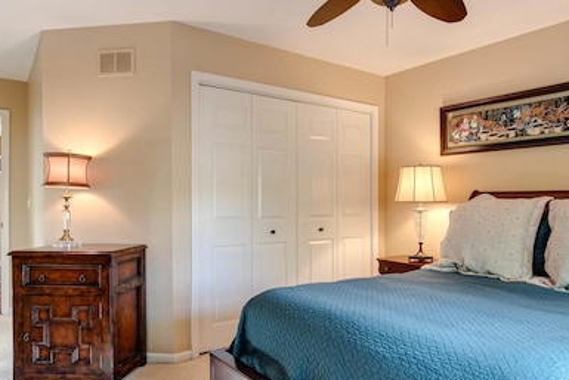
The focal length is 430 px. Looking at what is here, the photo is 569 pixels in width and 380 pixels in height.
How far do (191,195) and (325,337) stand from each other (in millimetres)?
1913

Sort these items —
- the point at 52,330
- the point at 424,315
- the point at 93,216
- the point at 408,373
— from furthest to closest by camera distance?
the point at 93,216, the point at 52,330, the point at 424,315, the point at 408,373

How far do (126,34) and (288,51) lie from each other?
1275mm

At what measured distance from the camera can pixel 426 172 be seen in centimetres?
348

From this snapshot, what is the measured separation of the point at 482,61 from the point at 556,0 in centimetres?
80

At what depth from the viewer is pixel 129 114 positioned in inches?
128

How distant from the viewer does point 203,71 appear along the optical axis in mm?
3312

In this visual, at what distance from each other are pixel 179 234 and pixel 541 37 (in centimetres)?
299

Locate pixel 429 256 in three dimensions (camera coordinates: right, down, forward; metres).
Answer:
(1.25, 0.57, 3.64)

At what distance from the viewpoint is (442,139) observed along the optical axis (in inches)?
145

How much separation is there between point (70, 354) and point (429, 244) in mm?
2860

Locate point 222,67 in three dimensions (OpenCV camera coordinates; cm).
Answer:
(-47, -94, 340)

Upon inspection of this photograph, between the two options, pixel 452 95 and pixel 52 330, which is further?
pixel 452 95

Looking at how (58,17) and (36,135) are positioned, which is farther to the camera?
(36,135)

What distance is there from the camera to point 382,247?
4.28 m

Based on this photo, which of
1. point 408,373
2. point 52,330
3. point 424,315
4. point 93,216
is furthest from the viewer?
point 93,216

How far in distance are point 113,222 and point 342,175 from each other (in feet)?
6.56

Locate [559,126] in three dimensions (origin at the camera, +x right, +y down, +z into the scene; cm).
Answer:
(192, -44, 291)

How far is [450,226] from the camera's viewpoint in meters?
2.83

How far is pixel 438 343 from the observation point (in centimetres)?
131

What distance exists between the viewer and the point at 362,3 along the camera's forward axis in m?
2.79

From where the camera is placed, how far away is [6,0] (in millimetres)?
2895

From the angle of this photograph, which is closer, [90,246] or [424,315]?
[424,315]
